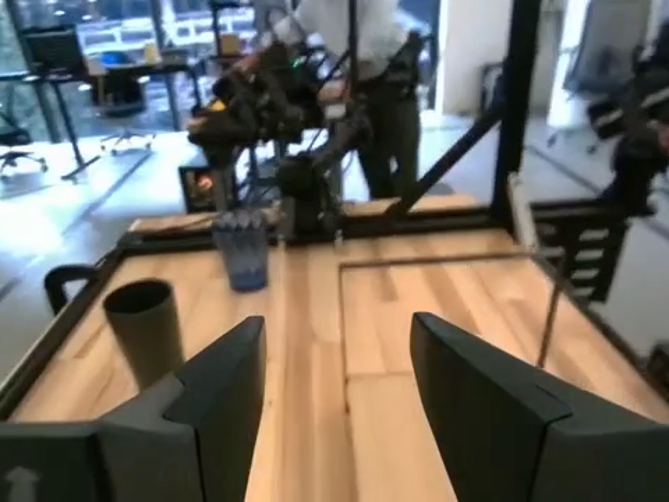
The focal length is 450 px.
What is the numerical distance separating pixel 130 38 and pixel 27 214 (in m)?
1.89

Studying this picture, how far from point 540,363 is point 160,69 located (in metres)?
3.94

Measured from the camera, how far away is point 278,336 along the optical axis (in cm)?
62.4

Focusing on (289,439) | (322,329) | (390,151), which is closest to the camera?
(289,439)

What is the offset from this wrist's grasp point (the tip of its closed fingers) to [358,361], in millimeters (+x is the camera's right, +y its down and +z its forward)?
(29, 121, 467)

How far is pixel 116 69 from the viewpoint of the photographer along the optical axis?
3.67m

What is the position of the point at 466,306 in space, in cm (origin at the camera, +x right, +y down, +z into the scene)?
(19.1, 8.1, 67.9)

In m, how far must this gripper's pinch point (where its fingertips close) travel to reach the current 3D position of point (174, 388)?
0.05

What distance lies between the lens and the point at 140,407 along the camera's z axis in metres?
0.06

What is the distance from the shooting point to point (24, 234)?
2.94 m

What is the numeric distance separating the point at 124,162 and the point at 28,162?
40.79 inches

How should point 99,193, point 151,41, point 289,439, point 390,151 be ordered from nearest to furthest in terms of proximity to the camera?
point 289,439, point 390,151, point 99,193, point 151,41

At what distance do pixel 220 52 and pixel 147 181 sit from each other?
127.5 centimetres

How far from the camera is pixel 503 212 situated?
867 mm

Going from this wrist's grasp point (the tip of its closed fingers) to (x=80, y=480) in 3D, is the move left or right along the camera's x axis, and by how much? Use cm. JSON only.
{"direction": "left", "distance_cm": 2.0}

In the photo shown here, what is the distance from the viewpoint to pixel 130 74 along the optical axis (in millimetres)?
3691

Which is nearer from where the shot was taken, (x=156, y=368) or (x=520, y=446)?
(x=520, y=446)

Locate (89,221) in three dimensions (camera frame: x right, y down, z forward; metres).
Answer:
(-1.767, -0.217, 3.103)

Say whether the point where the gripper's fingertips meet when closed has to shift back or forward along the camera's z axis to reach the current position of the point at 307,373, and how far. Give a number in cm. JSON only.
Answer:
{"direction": "forward", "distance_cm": 45.0}

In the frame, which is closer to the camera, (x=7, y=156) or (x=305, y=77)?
(x=305, y=77)

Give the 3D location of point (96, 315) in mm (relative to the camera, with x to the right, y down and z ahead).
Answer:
(-375, 102, 677)

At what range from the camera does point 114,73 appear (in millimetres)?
3678

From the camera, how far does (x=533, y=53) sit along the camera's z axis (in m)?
0.73

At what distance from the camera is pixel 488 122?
79.0cm

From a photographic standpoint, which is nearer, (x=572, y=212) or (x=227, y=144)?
(x=227, y=144)

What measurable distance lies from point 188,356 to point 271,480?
0.23m

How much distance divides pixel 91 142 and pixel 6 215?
1.58 m
